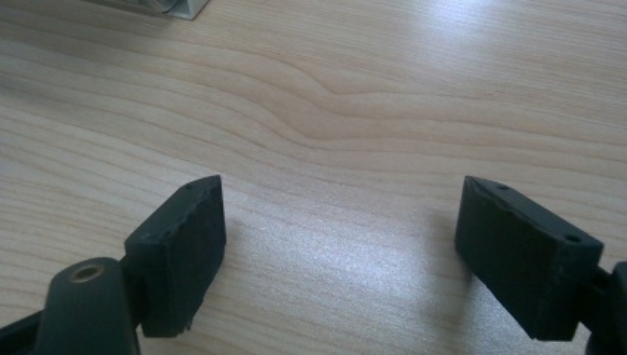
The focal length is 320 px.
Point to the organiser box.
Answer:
(166, 5)

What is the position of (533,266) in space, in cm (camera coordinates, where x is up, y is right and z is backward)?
(-1.9, 4.5, -6.6)

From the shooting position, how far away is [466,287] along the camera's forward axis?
102mm

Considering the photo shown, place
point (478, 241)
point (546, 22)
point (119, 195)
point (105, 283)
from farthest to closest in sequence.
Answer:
point (546, 22) → point (119, 195) → point (478, 241) → point (105, 283)

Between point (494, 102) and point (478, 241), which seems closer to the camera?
point (478, 241)

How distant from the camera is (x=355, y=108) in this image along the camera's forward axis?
13.5 centimetres

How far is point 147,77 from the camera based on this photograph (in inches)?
5.63

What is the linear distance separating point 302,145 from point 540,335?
0.091m

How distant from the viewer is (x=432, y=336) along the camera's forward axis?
96mm

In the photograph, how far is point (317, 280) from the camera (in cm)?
10.3

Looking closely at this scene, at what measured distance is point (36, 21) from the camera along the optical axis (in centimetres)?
16.2

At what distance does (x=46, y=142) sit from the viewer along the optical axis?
12.7cm

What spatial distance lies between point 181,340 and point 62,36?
0.157 m

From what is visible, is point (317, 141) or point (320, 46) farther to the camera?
point (320, 46)

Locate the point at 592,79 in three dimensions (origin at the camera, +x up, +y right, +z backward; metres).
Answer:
(0.044, 0.125, -0.143)

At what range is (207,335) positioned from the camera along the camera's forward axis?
96 mm

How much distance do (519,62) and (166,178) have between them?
162 mm

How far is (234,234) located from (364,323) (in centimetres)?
5.1
